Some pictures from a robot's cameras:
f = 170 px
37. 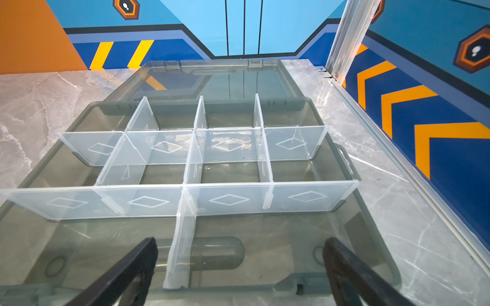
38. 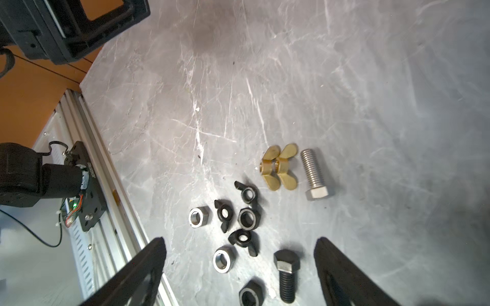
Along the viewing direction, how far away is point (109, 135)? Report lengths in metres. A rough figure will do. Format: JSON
{"value_m": 0.37}
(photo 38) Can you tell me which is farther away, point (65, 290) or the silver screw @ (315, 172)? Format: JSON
{"value": "point (65, 290)"}
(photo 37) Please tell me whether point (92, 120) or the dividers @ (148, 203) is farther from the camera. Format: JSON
{"value": "point (92, 120)"}
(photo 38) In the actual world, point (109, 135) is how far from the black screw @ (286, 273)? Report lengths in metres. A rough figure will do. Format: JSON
{"value_m": 0.41}
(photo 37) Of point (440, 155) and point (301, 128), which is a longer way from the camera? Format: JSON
{"value": "point (440, 155)"}
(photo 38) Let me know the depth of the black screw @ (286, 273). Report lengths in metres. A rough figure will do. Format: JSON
{"value_m": 0.17}
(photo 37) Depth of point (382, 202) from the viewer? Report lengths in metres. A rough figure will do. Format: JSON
{"value_m": 0.19}
